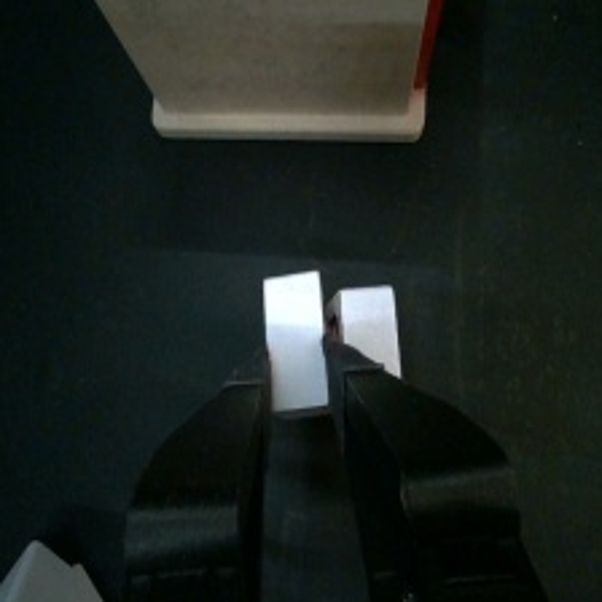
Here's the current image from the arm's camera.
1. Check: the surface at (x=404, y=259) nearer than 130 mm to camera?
No.
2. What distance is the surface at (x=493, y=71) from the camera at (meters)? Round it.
Roughly 0.22 m.
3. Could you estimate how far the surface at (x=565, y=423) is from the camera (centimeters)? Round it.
Roughly 19 cm.
